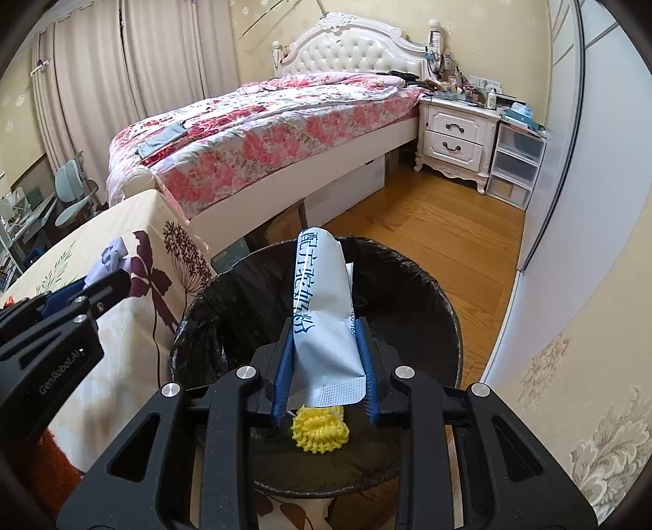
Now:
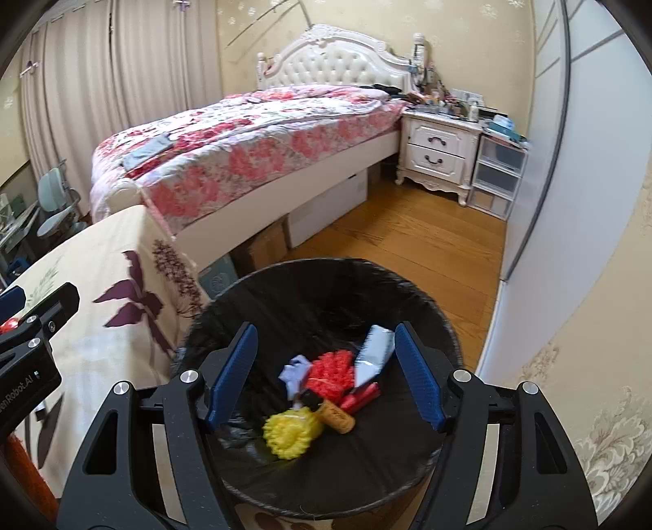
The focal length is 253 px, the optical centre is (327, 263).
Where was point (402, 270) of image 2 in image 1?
[416, 255]
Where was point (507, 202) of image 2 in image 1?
[526, 192]
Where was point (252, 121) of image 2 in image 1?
[266, 108]
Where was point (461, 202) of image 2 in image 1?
[480, 190]
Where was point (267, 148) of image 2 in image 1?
[282, 133]
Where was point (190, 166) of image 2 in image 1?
[205, 152]
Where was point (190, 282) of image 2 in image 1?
[201, 263]
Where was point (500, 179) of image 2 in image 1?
[518, 167]
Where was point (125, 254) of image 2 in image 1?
[135, 233]
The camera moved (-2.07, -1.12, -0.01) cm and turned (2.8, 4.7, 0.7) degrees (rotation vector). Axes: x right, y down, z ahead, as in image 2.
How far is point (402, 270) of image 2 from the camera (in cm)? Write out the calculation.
In image 1: (416, 255)
Lens distortion: small
Without the rotation = (416, 255) rotated by (-2.8, -4.7, -0.7) degrees = (393, 266)
Disparity in x = 393 - 402 = -9 px, too small to triangulate
Depth by eye: about 109.2 cm
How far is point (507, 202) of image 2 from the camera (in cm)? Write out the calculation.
In image 1: (526, 192)
Lens distortion: too large to triangulate
Depth by eye: about 131.3 cm
